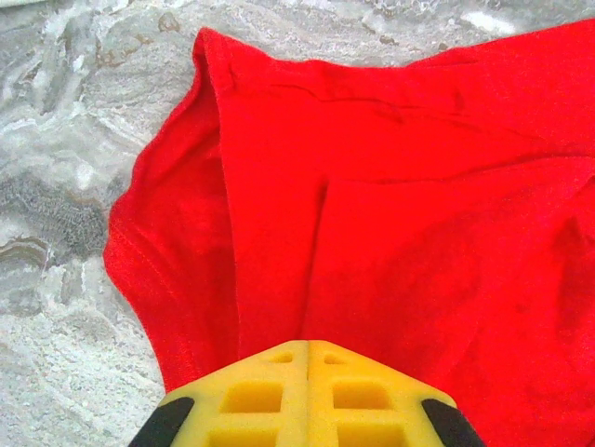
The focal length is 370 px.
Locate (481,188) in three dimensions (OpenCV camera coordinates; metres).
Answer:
(0.095, -0.019, 0.192)

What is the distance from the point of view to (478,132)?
0.204 metres

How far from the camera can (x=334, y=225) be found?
18.8cm

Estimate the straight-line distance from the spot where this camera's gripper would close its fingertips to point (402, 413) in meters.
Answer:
0.037

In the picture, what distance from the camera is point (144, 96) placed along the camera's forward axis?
21.9cm

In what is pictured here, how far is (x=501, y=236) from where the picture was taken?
0.182 metres

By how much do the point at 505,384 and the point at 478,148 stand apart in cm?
12.2

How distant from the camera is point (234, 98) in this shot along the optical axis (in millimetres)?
200

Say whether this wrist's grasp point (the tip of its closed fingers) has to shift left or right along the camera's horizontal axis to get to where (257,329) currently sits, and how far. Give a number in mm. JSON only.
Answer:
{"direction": "left", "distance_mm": 23}

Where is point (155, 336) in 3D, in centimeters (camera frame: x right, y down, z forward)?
(-7.4, 5.7, 18.4)

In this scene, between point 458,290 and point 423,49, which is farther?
point 423,49

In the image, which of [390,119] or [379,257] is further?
[390,119]

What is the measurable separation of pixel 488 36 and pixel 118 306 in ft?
0.875

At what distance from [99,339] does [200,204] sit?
0.089 m

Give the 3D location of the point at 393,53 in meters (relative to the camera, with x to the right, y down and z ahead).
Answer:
(0.056, -0.103, 0.220)

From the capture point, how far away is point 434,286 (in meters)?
0.180

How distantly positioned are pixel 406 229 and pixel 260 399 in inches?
5.31

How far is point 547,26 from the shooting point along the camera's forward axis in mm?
221

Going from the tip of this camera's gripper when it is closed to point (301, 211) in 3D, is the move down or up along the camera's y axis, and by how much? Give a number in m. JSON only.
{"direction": "up", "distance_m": 0.041}

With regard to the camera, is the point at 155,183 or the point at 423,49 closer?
the point at 155,183

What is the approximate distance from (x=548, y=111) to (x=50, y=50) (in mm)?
303

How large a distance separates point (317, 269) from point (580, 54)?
200 millimetres

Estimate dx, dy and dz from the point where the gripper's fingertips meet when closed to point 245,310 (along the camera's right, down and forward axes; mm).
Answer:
(-29, 7, 86)

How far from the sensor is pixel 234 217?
186 millimetres

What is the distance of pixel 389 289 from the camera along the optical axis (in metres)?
0.182
